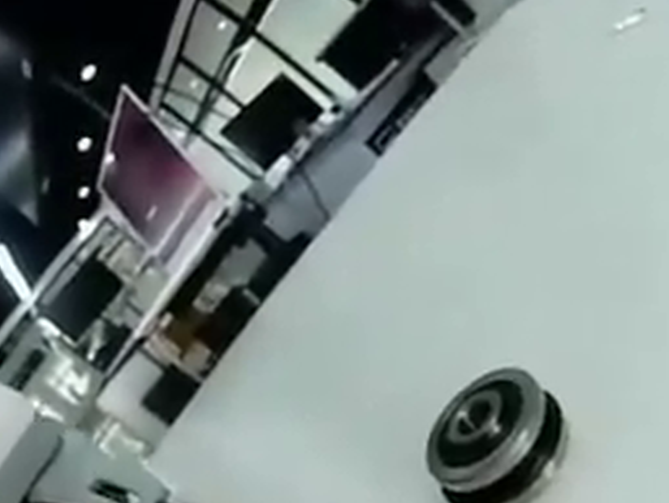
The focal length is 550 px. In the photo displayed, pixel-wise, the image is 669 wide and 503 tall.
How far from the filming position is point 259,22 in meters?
3.898

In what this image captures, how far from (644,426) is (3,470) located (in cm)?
20.7

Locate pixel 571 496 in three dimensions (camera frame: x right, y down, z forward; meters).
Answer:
(0.065, 0.060, 0.126)

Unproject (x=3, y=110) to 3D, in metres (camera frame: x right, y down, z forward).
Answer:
(-0.465, -0.233, 0.685)

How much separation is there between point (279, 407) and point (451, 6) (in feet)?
7.987

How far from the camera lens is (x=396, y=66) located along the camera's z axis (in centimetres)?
238.6

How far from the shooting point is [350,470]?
0.738 feet

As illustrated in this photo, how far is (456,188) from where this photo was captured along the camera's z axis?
0.414 m

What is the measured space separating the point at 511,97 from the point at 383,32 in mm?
2830

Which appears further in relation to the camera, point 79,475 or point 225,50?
point 225,50

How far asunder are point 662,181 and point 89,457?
0.254m

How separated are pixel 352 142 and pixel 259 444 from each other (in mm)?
1950

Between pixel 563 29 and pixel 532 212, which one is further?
pixel 563 29

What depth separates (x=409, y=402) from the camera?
9.09 inches

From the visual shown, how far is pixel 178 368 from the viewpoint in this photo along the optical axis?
4.059m

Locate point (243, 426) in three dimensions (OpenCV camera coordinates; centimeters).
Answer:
(-6.7, 12.8, 38.7)

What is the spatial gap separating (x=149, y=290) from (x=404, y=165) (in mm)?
4093

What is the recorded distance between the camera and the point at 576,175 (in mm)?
270

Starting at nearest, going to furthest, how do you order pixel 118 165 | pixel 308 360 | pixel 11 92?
pixel 308 360 < pixel 11 92 < pixel 118 165

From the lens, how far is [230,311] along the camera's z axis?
380.8 cm

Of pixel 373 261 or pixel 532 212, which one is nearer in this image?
pixel 532 212

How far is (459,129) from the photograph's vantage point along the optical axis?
1.843 ft

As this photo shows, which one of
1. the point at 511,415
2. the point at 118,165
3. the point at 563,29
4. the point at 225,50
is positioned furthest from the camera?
the point at 225,50
